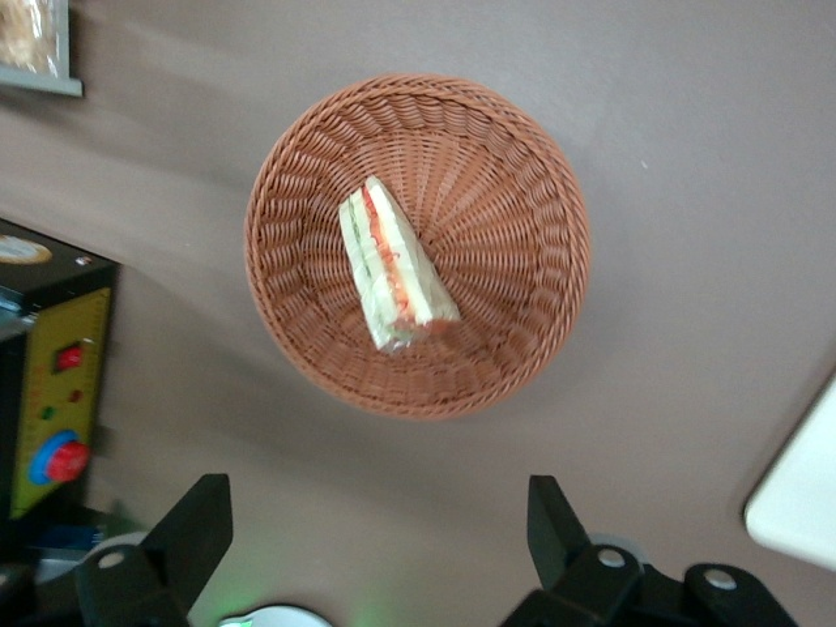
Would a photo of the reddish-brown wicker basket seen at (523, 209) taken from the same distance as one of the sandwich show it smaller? no
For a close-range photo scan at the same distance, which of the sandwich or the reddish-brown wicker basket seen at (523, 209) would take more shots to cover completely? the reddish-brown wicker basket
